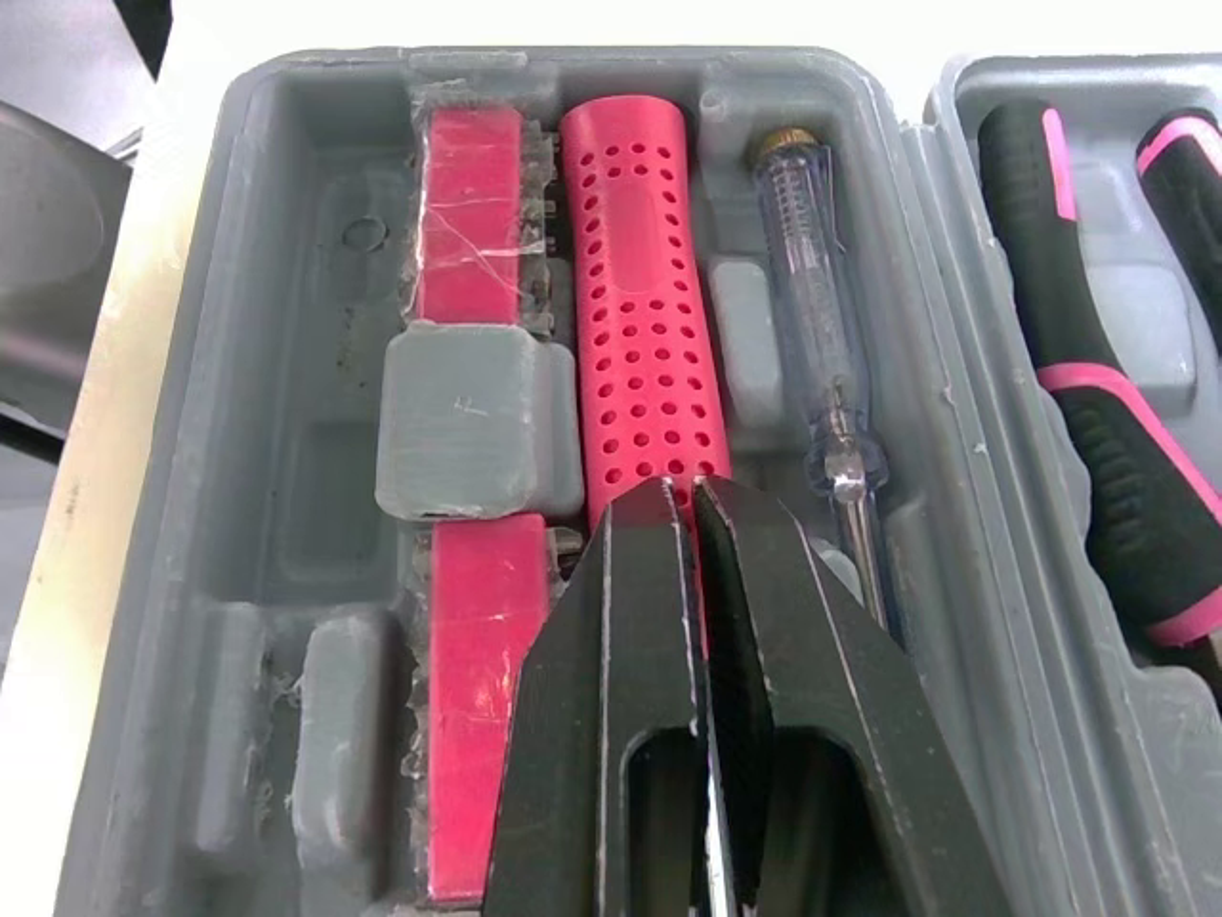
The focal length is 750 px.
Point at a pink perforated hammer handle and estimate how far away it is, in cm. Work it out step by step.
Position in the image: (646, 287)
Endpoints: (577, 314), (700, 305)
Span in pixels = √((700 − 577)² + (314 − 305)²) = 123 px
Physical span ≈ 2.0 cm
Depth = focal length × physical span / span in pixels = 750 × 2.0 / 123 = 12.2 cm
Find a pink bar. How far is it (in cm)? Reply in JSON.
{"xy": [474, 193], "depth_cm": 12.1}
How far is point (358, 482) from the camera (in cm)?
11.6
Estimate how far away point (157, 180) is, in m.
0.146
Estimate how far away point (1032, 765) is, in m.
0.092
